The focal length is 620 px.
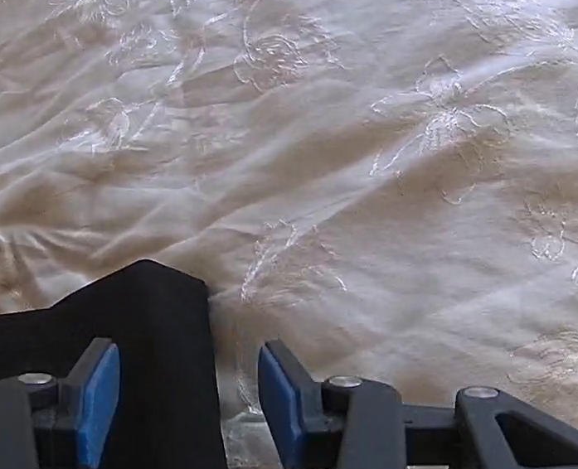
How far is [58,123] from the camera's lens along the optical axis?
0.344 metres

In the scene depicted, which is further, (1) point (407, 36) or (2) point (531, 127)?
(1) point (407, 36)

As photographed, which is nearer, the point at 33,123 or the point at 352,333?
the point at 352,333

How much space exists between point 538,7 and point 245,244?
0.210 metres

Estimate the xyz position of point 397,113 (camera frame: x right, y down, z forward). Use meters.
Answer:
(0.053, -0.057, 0.289)

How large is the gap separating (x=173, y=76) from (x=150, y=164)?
0.064m

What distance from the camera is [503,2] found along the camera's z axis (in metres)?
0.316

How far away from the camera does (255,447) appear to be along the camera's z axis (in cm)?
22.8

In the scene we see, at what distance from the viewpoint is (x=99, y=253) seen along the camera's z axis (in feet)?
0.968

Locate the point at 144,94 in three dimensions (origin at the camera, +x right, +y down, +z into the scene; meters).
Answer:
(-0.082, -0.081, 0.342)

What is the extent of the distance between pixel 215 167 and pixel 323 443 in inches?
8.92

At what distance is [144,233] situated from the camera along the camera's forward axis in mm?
295

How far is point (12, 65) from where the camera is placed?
39.2 cm

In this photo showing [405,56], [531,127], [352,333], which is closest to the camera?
[352,333]

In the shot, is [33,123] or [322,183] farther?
[33,123]

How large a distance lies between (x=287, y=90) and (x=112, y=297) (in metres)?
0.144

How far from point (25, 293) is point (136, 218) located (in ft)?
0.226

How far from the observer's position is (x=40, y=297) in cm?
28.8

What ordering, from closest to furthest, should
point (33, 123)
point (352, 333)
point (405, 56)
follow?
1. point (352, 333)
2. point (405, 56)
3. point (33, 123)

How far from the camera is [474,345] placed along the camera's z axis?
0.223m

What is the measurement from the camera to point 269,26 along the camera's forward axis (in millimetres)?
346

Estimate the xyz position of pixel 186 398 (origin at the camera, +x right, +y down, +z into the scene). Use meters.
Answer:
(-0.037, 0.062, 0.223)
